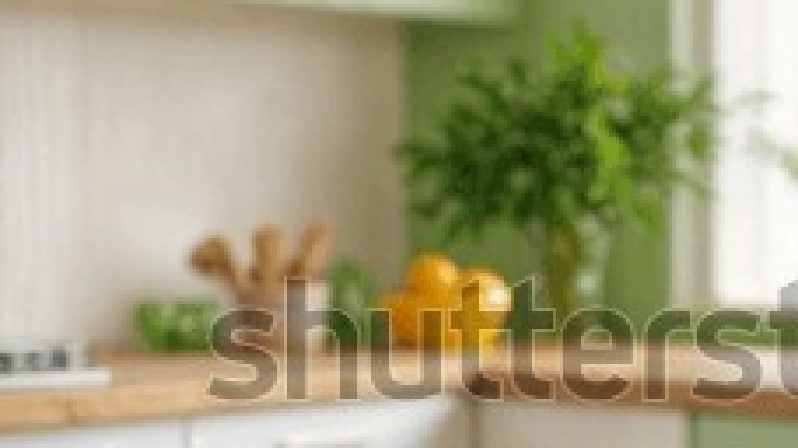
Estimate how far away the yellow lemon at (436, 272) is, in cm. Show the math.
Opposite edges: (406, 276), (460, 276)
Actual span ~ 9.4 cm
Span in the image = 460 - 406 = 54 px
Focal length ~ 2270 px
Depth = focal length * actual span / span in the image = 2270 * 9.4 / 54 = 395.1 cm
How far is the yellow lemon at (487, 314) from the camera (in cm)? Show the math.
Opposite edges: (482, 268), (482, 350)
Actual span ~ 14.0 cm
Span in the image = 350 - 268 = 82 px
Depth = focal length * actual span / span in the image = 2270 * 14.0 / 82 = 387.6 cm
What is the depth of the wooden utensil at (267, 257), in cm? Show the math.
Opposite edges: (270, 223), (265, 284)
Actual span ~ 10.9 cm
Span in the image = sqrt((270 - 265)**2 + (284 - 223)**2) = 61 px
Depth = focal length * actual span / span in the image = 2270 * 10.9 / 61 = 405.6 cm
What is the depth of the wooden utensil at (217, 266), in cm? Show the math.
Opposite edges: (188, 254), (240, 285)
Actual span ~ 10.5 cm
Span in the image = sqrt((240 - 188)**2 + (285 - 254)**2) = 61 px
Depth = focal length * actual span / span in the image = 2270 * 10.5 / 61 = 390.7 cm
